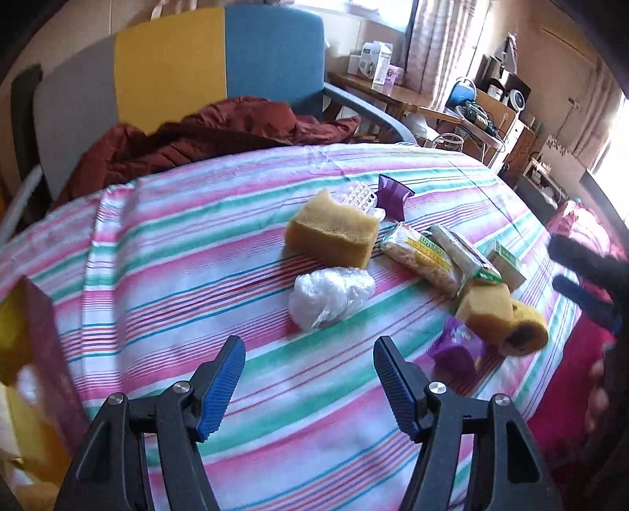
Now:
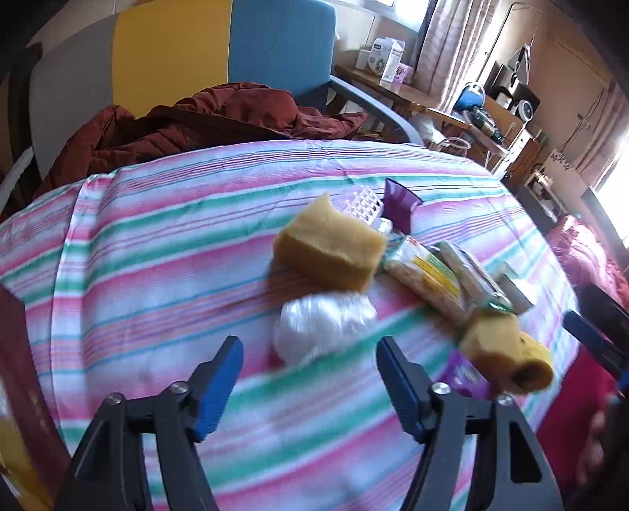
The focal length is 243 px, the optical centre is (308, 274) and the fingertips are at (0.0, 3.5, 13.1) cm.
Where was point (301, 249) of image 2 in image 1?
[307, 233]
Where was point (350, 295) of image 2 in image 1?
[352, 269]
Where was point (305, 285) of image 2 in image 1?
[313, 264]
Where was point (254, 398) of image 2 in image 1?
[274, 360]
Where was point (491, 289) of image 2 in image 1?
[480, 261]
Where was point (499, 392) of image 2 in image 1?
[495, 354]
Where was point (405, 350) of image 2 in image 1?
[405, 320]
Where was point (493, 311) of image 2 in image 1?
[484, 281]
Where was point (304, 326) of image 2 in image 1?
[314, 291]
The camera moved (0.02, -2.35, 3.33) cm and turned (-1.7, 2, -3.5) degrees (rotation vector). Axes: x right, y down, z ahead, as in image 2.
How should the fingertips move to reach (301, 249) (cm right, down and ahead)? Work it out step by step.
In image 1: (307, 233)
Lens distortion: small
With the camera's turn undone = (307, 233) rotated by (1.7, -2, 3.5) degrees = (301, 225)
Parallax in y = 225 − 249 = -24 px
Pixels from centre = 225 − 274 = -49 px
Depth = (focal length × move down − pixels from centre × move ahead) / parallax = (243 × (-2.35) − (-49) × 3.33) / (-24) = (-571.05 − (-163.17)) / (-24) = -407.88 / (-24) = 17.0 cm
Right of the camera = (x − centre x) × depth / focal length = (301 − 308) × 17.0 / 243 = -0.5 cm
Down from the camera = (y − centre y) × depth / focal length = (249 − 274) × 17.0 / 243 = -1.7 cm
From the fingertips = (right, down, depth) − fingertips = (-0.5, -1.7, 17.0) − (0.0, 3.5, 13.1) = (-0.5, -5.2, 3.9) cm
Between the fingers? no
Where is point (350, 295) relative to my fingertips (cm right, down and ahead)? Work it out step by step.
In image 1: (352, 269)
Lens distortion: small
With the camera's turn undone = (352, 269) rotated by (1.7, -2, 3.5) degrees = (344, 264)
Parallax in y = 264 − 295 = -31 px
Pixels from centre = 264 − 274 = -10 px
Depth = (focal length × move down − pixels from centre × move ahead) / parallax = (243 × (-2.35) − (-10) × 3.33) / (-31) = (-571.05 − (-33.3)) / (-31) = -537.75 / (-31) = 17.3 cm
Right of the camera = (x − centre x) × depth / focal length = (350 − 308) × 17.3 / 243 = 3.0 cm
Down from the camera = (y − centre y) × depth / focal length = (295 − 274) × 17.3 / 243 = 1.5 cm
From the fingertips = (right, down, depth) − fingertips = (3.0, 1.5, 17.3) − (0.0, 3.5, 13.1) = (3.0, -2.0, 4.2) cm
Between the fingers? no
